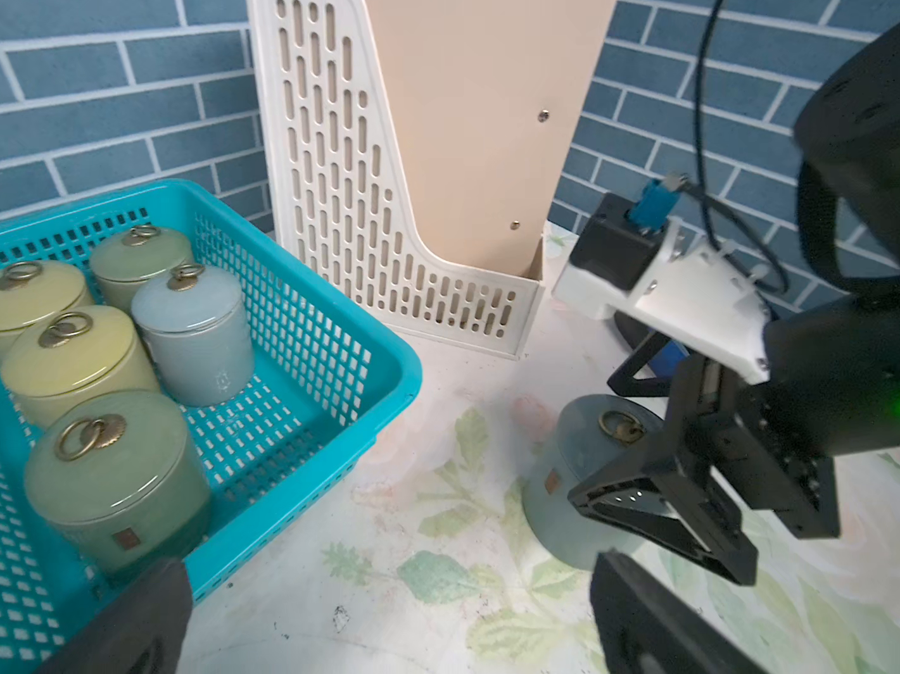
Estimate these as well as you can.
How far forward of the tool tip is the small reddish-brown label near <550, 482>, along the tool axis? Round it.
14 cm.
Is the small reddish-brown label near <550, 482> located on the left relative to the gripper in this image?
No.
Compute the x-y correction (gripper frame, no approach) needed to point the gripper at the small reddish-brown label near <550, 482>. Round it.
Right: 10 cm; down: 12 cm.
